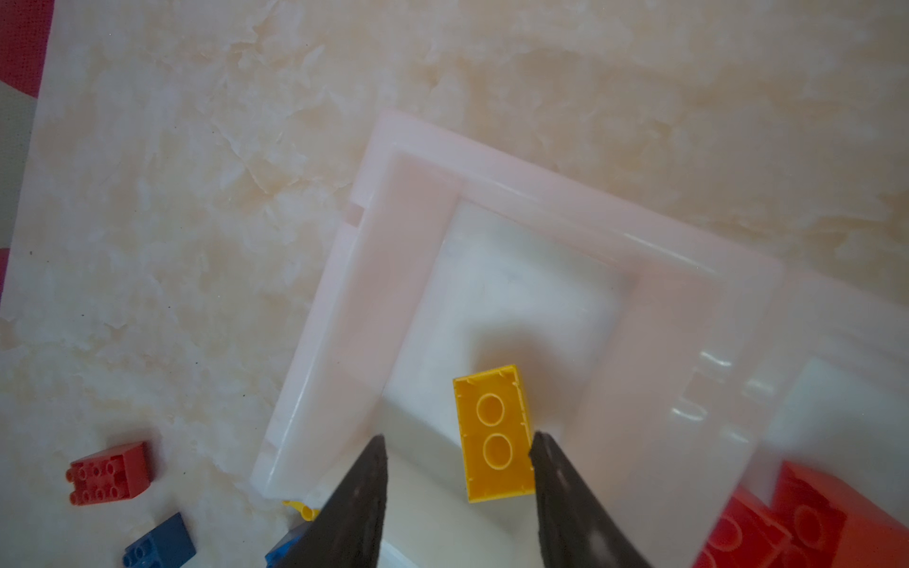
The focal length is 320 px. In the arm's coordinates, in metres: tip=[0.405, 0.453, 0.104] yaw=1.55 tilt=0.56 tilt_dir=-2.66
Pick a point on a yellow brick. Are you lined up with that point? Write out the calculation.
Yellow brick: at (494, 419)
Going straight down, the gripper lands at: (490, 388)
Error right in the image ~ 0.002 m
Error up in the image ~ -0.013 m
Image right, in the arm's axes = (cos(yaw), sin(yaw)) = (cos(1.55), sin(1.55)) = (0.021, 1.000)
Image up, in the arm's axes = (-sin(yaw), cos(yaw)) = (-1.000, 0.021)
Move = error right * image right + error up * image up = 0.002 * (0.021, 1.000) + (-0.013) * (-1.000, 0.021) = (0.013, 0.002) m
Goal = tip + move = (0.405, 0.453) + (0.013, 0.002) = (0.418, 0.455) m
Length of the move = sqrt(0.013**2 + 0.002**2) = 0.013 m
Lined up (within 0.02 m)? 0.013 < 0.02, so yes
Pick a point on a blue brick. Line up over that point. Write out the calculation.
Blue brick: at (162, 549)
Going straight down, the gripper lands at: (490, 388)
Error right in the image ~ -0.237 m
Error up in the image ~ -0.131 m
Image right, in the arm's axes = (cos(yaw), sin(yaw)) = (cos(1.55), sin(1.55)) = (0.021, 1.000)
Image up, in the arm's axes = (-sin(yaw), cos(yaw)) = (-1.000, 0.021)
Move = error right * image right + error up * image up = -0.237 * (0.021, 1.000) + (-0.131) * (-1.000, 0.021) = (0.126, -0.240) m
Goal = tip + move = (0.405, 0.453) + (0.126, -0.240) = (0.531, 0.213) m
Length of the move = sqrt(0.126**2 + (-0.240)**2) = 0.271 m
Lined up before moving (within 0.02 m)? 0.271 >= 0.02, so no
